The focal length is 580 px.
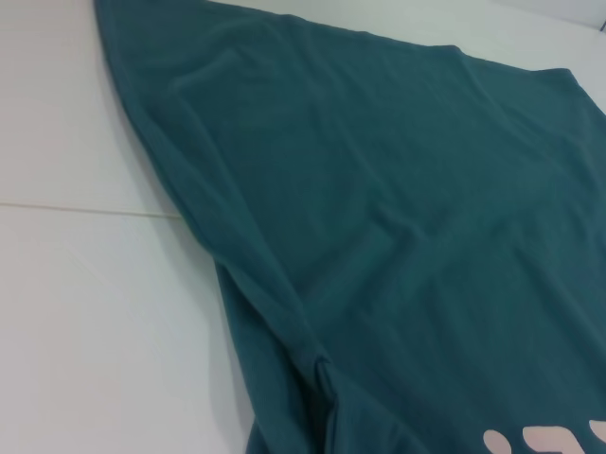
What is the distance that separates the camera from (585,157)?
52.1 centimetres

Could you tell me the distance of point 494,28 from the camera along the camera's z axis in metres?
0.789

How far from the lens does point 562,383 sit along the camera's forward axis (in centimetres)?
29.1

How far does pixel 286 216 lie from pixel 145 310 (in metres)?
0.105

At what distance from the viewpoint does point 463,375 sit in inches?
10.79

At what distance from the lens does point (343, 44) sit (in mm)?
557

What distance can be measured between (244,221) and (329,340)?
84mm

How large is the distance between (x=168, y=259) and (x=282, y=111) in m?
0.182

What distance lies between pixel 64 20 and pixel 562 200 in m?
0.400

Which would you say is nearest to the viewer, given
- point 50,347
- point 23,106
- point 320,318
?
point 50,347

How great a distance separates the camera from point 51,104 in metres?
0.349

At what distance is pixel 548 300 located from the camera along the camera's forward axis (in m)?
0.341

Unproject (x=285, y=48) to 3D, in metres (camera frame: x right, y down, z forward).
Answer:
(-0.010, -0.160, 0.508)

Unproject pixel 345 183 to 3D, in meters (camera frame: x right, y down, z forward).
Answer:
(0.031, -0.031, 0.373)

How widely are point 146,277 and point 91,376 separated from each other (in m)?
0.057

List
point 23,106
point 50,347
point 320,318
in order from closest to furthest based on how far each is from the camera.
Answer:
point 50,347 → point 320,318 → point 23,106

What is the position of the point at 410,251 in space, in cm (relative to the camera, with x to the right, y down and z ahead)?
(6.6, 1.2, 33.7)

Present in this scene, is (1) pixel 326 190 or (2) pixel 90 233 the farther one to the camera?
(1) pixel 326 190

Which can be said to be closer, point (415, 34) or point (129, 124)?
point (129, 124)

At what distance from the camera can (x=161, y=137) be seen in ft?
1.138

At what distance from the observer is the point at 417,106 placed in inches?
19.79

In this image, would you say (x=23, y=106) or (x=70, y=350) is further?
(x=23, y=106)

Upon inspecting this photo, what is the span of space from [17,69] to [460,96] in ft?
1.243
